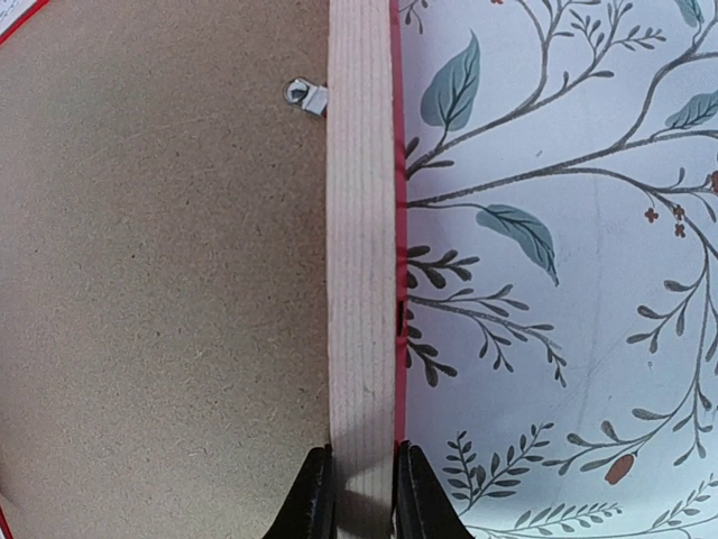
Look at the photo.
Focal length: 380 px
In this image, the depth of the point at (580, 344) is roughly 90 millimetres.
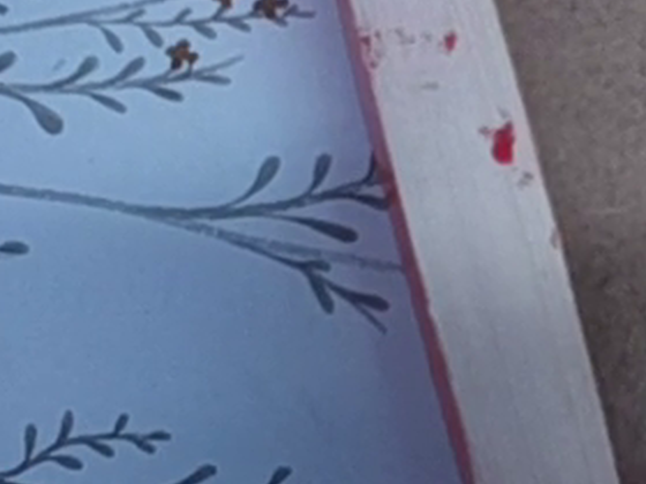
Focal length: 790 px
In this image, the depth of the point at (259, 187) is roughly 101 millimetres.
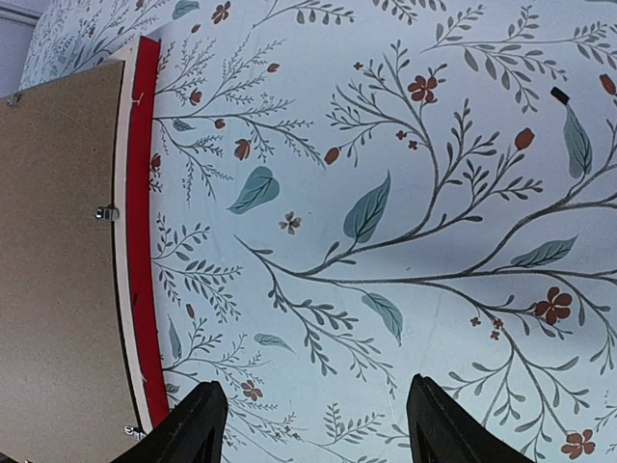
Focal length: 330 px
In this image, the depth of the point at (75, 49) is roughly 289 millimetres.
